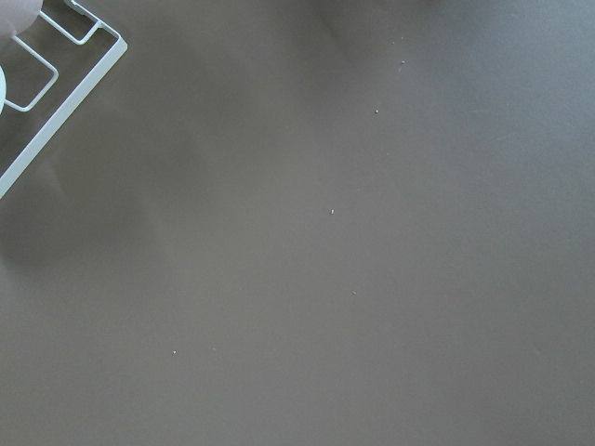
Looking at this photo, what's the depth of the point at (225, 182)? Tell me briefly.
The point at (225, 182) is at a depth of 35 centimetres.
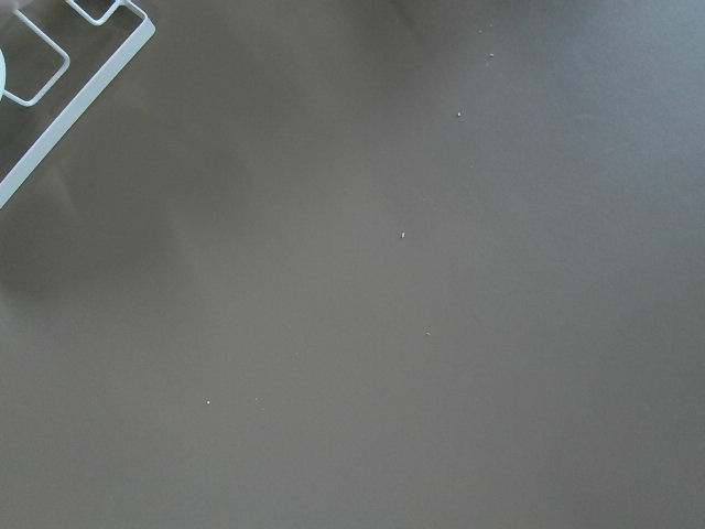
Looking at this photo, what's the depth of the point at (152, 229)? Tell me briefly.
The point at (152, 229) is at a depth of 34 centimetres.
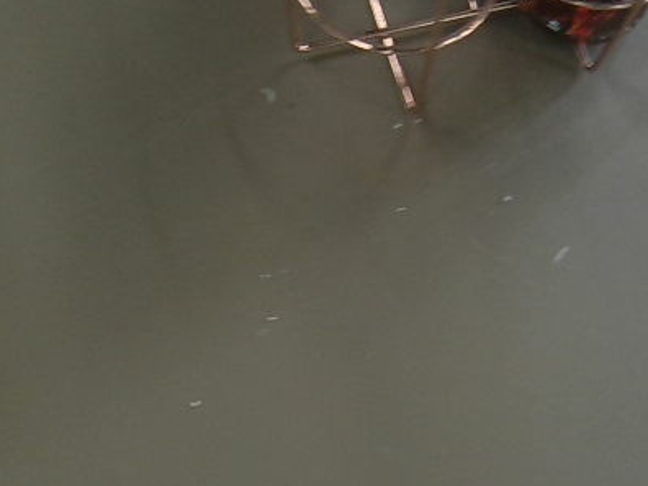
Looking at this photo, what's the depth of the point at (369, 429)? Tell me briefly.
The point at (369, 429) is at a depth of 32 centimetres.
